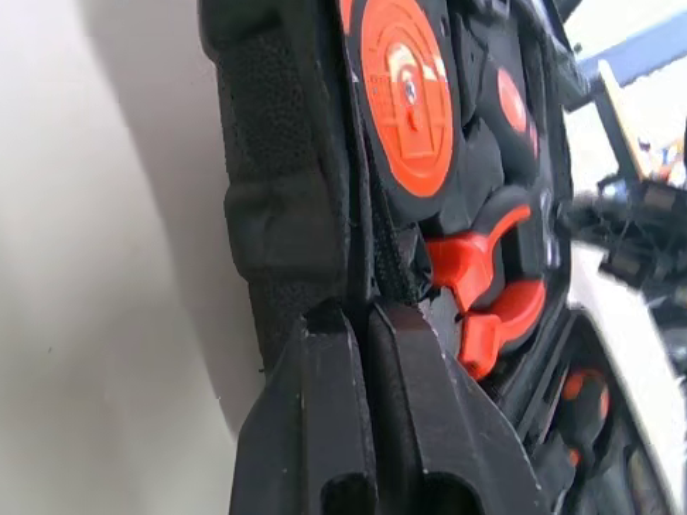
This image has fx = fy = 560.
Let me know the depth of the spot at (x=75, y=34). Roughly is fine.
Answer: about 127 millimetres
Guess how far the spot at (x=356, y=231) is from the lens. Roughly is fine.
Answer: about 95 millimetres
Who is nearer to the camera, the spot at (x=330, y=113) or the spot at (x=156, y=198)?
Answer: the spot at (x=330, y=113)
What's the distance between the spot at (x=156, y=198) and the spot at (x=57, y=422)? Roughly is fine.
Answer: about 56 millimetres
